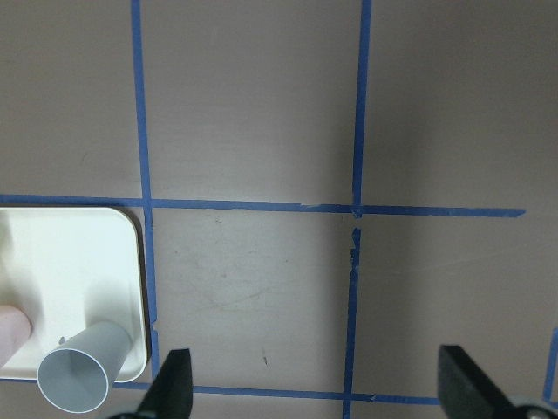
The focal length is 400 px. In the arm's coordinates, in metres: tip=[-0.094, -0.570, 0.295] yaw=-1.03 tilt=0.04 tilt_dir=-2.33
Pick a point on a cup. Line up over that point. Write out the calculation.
Cup: pixel (76, 374)
Where the gripper would land: (291, 220)
Offset right in the picture ≈ -0.253 m
Offset up in the picture ≈ -0.172 m
Picture right, in the arm's axes = (cos(yaw), sin(yaw)) = (cos(-1.03), sin(-1.03)) = (0.515, -0.857)
Picture up, in the arm's axes = (-sin(yaw), cos(yaw)) = (0.857, 0.515)
Move = offset right · picture right + offset up · picture up = -0.253 · (0.515, -0.857) + (-0.172) · (0.857, 0.515) = (-0.278, 0.128) m
Target = tip + move = (-0.094, -0.570) + (-0.278, 0.128) = (-0.372, -0.442) m
Length of the move = √((-0.278)² + 0.128²) = 0.306 m
Already lined up (within 0.02 m)? 0.306 ≥ 0.02, so no
